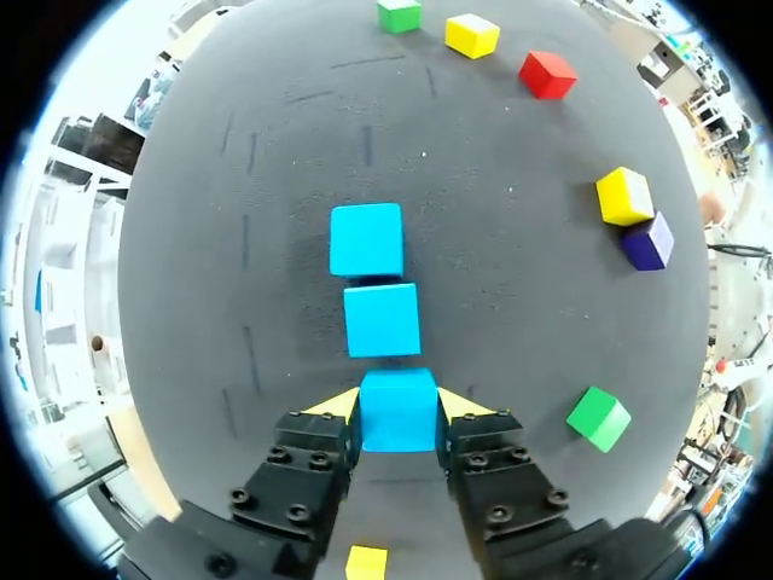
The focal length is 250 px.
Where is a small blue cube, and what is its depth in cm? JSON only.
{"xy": [366, 232], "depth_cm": 10.4}
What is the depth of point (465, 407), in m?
0.09
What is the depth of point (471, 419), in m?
0.08
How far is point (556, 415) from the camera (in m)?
0.13
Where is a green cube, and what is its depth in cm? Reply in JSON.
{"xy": [599, 417], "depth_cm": 10.2}
